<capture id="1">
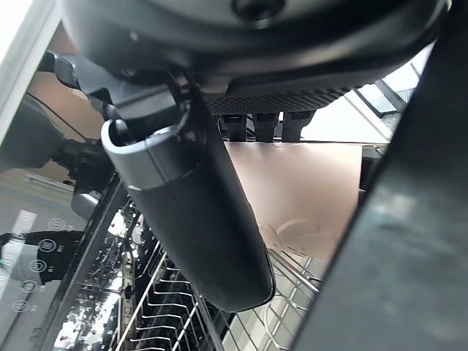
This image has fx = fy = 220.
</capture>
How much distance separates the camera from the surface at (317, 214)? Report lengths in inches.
4.5
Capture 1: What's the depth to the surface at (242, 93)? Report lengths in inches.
2.4
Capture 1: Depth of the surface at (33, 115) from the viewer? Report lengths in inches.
7.5
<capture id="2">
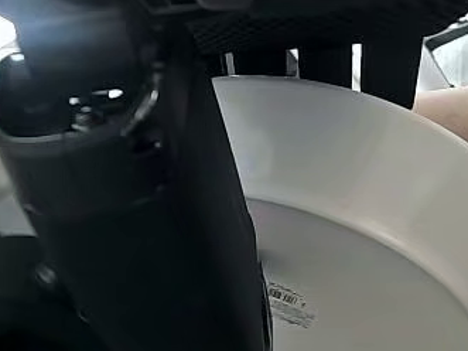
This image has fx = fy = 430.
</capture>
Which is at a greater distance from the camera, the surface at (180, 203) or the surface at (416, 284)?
surface at (416, 284)
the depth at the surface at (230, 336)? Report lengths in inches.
2.9
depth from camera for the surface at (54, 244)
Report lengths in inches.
2.5
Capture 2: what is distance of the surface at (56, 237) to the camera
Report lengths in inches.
2.4
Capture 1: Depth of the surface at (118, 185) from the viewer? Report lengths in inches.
9.7
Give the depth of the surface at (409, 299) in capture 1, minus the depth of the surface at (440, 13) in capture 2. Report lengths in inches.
-0.9
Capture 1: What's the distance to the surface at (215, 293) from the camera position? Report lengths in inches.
3.2
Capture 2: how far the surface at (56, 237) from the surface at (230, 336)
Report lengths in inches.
1.3
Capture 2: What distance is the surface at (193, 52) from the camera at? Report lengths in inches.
2.5
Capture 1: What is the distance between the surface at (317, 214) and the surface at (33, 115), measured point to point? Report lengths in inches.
9.6
